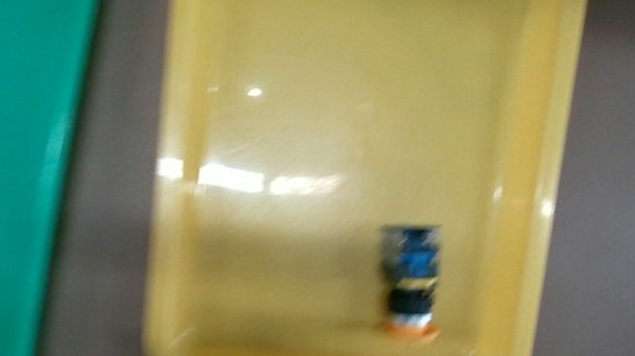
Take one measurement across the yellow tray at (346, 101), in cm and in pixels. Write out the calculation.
Real size ≈ 26.6 cm
Edge pixels: (159, 160), (555, 190)
Size in the image = √((555 - 159)² + (190 - 160)²) = 397 px
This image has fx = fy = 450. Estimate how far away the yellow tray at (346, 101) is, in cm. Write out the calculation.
Distance = focal length · real size / size in the image = 450 · 26.6 / 397 = 30.2 cm
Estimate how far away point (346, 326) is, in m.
0.33
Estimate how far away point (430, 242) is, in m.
0.30
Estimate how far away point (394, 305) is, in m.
0.31
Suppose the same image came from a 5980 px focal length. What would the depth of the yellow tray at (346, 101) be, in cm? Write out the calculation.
Distance = focal length · real size / size in the image = 5980 · 26.6 / 397 = 400.7 cm
